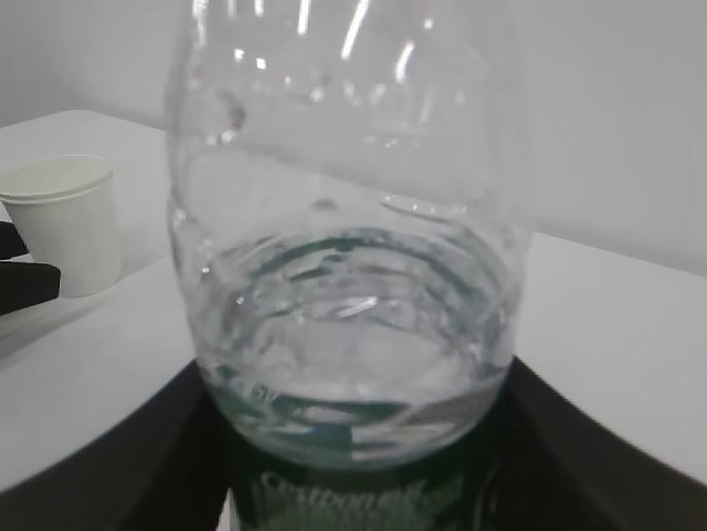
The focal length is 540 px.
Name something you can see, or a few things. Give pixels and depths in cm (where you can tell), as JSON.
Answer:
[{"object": "cup", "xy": [61, 227], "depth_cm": 36.7}, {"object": "bottle", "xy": [344, 221]}]

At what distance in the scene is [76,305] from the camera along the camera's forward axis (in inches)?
15.68

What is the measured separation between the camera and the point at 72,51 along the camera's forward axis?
763mm

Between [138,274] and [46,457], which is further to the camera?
[138,274]

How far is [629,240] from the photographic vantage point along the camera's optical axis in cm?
43.8

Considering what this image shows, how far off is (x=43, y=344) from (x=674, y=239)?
458 mm

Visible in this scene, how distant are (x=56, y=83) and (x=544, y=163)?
733 millimetres

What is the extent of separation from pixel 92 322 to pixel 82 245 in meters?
0.055

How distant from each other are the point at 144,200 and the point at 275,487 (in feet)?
1.678

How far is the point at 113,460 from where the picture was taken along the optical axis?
0.074 m

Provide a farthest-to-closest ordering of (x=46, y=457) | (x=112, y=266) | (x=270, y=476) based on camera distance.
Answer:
1. (x=112, y=266)
2. (x=46, y=457)
3. (x=270, y=476)

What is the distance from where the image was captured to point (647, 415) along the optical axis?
0.303 meters

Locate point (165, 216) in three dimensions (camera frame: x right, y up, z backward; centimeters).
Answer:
(-18.1, 2.8, -51.6)

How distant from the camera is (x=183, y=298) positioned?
15.59 inches

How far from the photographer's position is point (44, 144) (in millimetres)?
691

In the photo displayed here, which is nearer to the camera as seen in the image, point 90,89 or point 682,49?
point 682,49

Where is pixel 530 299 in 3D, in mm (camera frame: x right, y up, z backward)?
(128, -39, -397)

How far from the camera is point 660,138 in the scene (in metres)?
0.388
